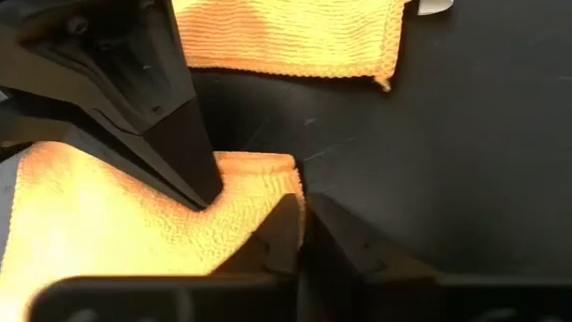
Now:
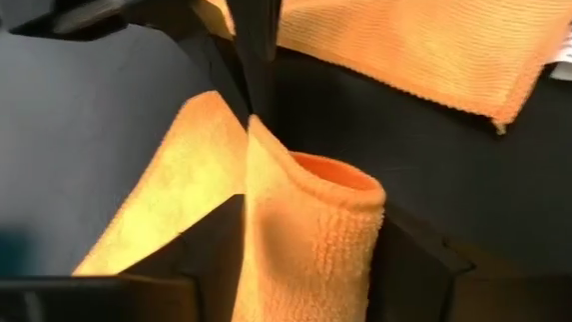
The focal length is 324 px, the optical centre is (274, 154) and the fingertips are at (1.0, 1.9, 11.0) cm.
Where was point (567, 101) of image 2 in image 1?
[440, 34]
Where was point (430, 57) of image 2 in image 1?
[298, 30]
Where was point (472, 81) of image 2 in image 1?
[345, 42]
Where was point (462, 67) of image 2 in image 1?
[332, 30]
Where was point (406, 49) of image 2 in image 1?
[272, 29]
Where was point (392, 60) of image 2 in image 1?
[261, 45]
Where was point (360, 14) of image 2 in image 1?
[216, 6]
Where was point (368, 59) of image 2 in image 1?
[238, 52]
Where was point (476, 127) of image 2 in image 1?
[363, 90]
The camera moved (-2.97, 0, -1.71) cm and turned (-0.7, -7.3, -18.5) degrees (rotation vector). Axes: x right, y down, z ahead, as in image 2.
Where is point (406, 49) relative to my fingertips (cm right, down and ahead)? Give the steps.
Same point in image 1: (272, 29)
Lens distortion: small
Corrected for the turn = (272, 29) rotated by (0.7, 7.3, 18.5) degrees = (354, 35)
Parallax in x = 354 - 406 = -52 px
Pixels from centre = 354 - 274 = 80 px
Depth = (focal length * move right - pixels from centre * move ahead) / parallax = (324 * (-2.97) - 80 * (-1.71)) / (-52) = (-962.28 - (-136.8)) / (-52) = -825.48 / (-52) = 15.9 cm
Right of the camera = (x - centre x) * depth / focal length = (406 - 274) * 15.9 / 324 = 6.5 cm
Down from the camera = (y - centre y) * depth / focal length = (49 - 154) * 15.9 / 324 = -5.2 cm
From the fingertips = (right, down, depth) - fingertips = (6.5, -5.2, 15.9) - (1.0, 1.9, 11.0) = (5.5, -7.1, 4.9) cm
Would closing now pinch that exact spot? no
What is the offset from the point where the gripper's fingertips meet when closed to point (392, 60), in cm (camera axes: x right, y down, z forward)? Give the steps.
Same point in image 1: (261, 45)
Lens distortion: small
Corrected for the turn = (261, 45) rotated by (0.7, 7.3, 18.5) degrees = (338, 48)
Parallax in x = 338 - 392 = -54 px
Pixels from centre = 338 - 274 = 64 px
Depth = (focal length * move right - pixels from centre * move ahead) / parallax = (324 * (-2.97) - 64 * (-1.71)) / (-54) = (-962.28 - (-109.44)) / (-54) = -852.84 / (-54) = 15.8 cm
Right of the camera = (x - centre x) * depth / focal length = (392 - 274) * 15.8 / 324 = 5.8 cm
Down from the camera = (y - centre y) * depth / focal length = (60 - 154) * 15.8 / 324 = -4.6 cm
From the fingertips = (right, down, depth) - fingertips = (5.8, -4.6, 15.8) - (1.0, 1.9, 11.0) = (4.8, -6.5, 4.8) cm
Would closing now pinch that exact spot? no
